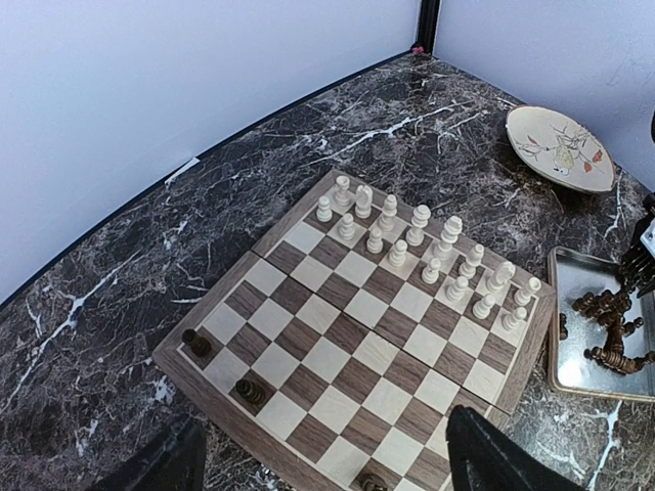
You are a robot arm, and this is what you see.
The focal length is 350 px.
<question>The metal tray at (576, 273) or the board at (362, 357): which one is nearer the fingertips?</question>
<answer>the board</answer>
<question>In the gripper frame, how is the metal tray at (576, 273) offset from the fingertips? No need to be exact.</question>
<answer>right 30 centimeters / down 8 centimeters / forward 23 centimeters</answer>
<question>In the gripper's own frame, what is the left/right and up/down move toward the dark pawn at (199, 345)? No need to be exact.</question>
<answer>left 11 centimeters / down 10 centimeters</answer>
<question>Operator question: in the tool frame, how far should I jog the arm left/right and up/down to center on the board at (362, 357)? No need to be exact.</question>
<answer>right 3 centimeters / down 11 centimeters</answer>
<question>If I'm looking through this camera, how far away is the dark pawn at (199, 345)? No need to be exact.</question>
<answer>roughly 28 centimeters</answer>
